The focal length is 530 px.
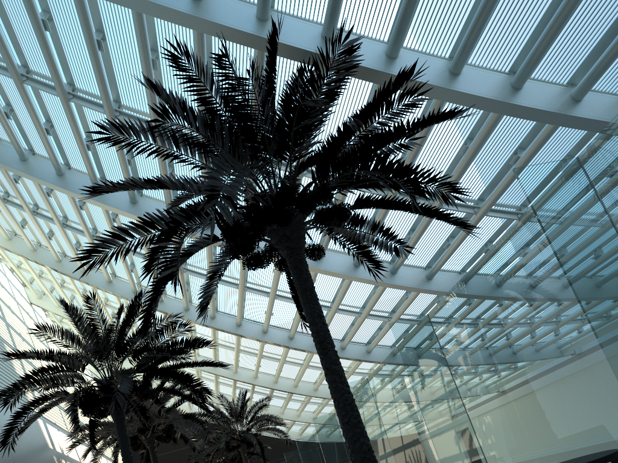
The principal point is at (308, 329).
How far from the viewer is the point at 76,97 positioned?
33.9 ft

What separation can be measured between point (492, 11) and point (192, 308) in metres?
14.0

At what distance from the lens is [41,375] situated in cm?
1043

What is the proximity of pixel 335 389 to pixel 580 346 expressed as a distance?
2.93 metres

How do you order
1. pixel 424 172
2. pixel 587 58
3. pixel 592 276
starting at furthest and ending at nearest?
1. pixel 587 58
2. pixel 424 172
3. pixel 592 276

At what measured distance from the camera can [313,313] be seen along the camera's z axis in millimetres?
6579

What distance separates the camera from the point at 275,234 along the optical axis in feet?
22.5

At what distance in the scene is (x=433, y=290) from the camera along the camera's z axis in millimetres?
13417

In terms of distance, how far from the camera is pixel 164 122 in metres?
5.24

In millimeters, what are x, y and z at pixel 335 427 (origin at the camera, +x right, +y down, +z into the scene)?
(579, 2125, 11350)

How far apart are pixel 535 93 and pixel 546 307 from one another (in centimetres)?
509

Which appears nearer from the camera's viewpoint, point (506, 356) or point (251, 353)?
point (506, 356)

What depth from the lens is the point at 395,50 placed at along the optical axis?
7472mm

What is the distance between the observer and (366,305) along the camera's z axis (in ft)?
53.3

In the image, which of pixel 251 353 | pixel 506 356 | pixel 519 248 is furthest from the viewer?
pixel 251 353

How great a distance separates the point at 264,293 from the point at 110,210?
5.07m

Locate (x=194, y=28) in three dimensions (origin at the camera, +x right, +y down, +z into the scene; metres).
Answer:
(-1.63, -4.30, 7.50)

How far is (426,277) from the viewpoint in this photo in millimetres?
13460

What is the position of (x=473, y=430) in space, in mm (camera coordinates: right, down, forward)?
(1811, 1112, 5795)

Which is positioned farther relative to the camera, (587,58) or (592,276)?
(587,58)

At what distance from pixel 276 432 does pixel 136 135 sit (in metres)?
20.1

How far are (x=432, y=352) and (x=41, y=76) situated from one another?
377 inches

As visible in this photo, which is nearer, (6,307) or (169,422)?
(169,422)
